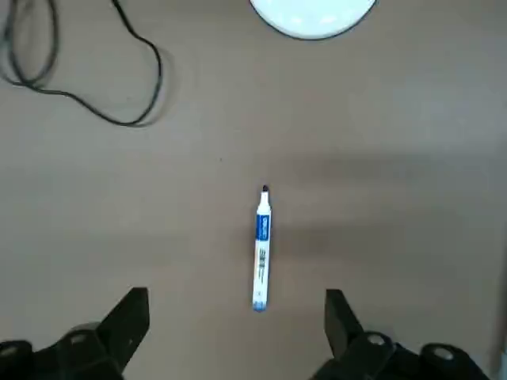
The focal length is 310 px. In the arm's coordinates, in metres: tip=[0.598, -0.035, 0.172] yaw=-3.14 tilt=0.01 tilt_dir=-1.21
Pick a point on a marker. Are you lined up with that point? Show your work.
Marker: pixel (261, 268)
Going straight down, the gripper lands at: (250, 221)
Error right in the image ~ 0.013 m
Error up in the image ~ -0.049 m
Image right, in the arm's axes = (cos(yaw), sin(yaw)) = (cos(-3.14), sin(-3.14)) = (-1.000, -0.002)
Image up, in the arm's axes = (-sin(yaw), cos(yaw)) = (0.002, -1.000)
Move = error right * image right + error up * image up = 0.013 * (-1.000, -0.002) + (-0.049) * (0.002, -1.000) = (-0.013, 0.049) m
New position = tip + move = (0.598, -0.035) + (-0.013, 0.049) = (0.585, 0.014) m
Length of the move = sqrt((-0.013)**2 + 0.049**2) = 0.051 m
Lined up (within 0.02 m)? 0.051 >= 0.02, so no
